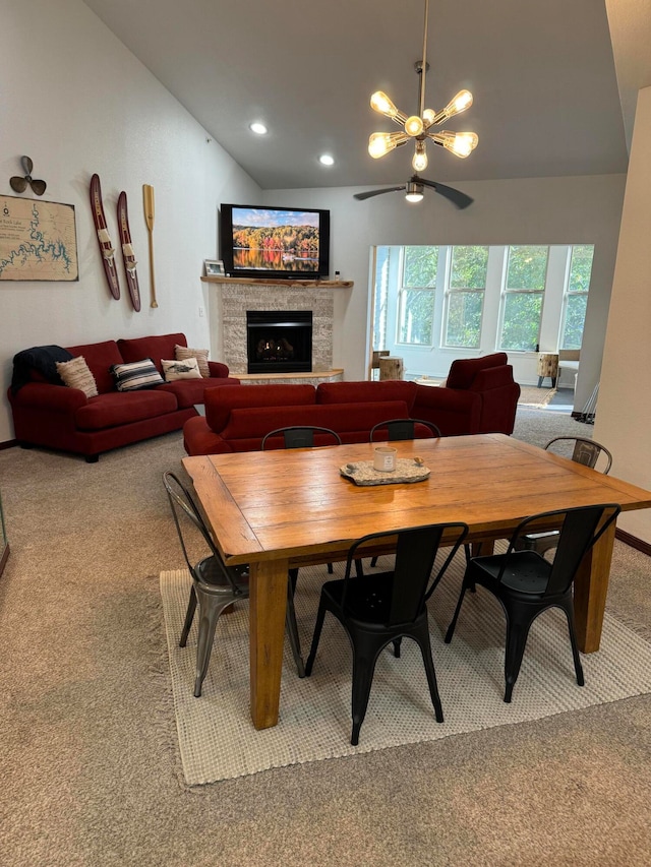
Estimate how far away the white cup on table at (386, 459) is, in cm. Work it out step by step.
Edges: (385, 446), (385, 472)
Actual size ~ 11.4 cm
Size in the image = 472 - 446 = 26 px
Focal length ~ 570 px
Depth = focal length * actual size / size in the image = 570 * 11.4 / 26 = 249.9 cm
